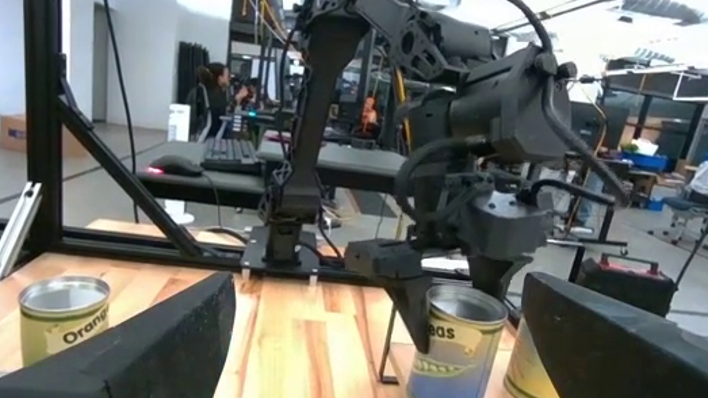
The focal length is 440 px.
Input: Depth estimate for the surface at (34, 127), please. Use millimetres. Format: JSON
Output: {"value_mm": 603}
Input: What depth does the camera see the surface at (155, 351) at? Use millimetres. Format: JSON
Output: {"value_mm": 66}
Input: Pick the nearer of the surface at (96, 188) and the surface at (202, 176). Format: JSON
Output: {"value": "surface at (202, 176)"}
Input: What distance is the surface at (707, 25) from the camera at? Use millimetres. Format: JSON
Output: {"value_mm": 4535}
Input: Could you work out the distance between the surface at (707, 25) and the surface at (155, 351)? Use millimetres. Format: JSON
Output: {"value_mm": 6008}
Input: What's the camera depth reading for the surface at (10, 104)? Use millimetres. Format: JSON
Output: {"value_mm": 4584}
